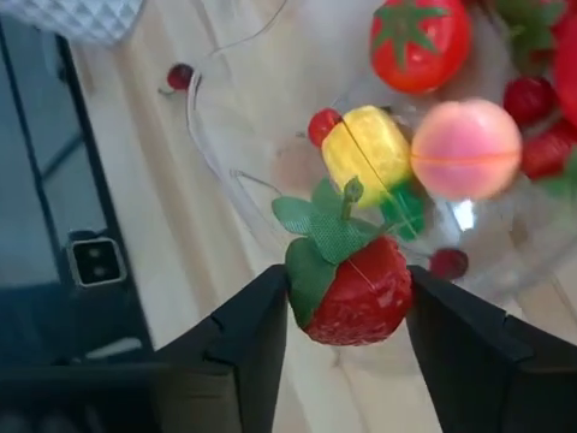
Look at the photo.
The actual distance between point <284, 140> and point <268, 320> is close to 230 mm.
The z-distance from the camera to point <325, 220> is 99 mm.
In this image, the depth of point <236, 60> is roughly 320 mm.
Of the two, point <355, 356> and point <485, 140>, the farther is point <355, 356>.
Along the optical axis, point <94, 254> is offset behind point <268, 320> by 294 mm.
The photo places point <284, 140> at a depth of 293 mm.
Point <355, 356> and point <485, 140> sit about 163 mm from each other.
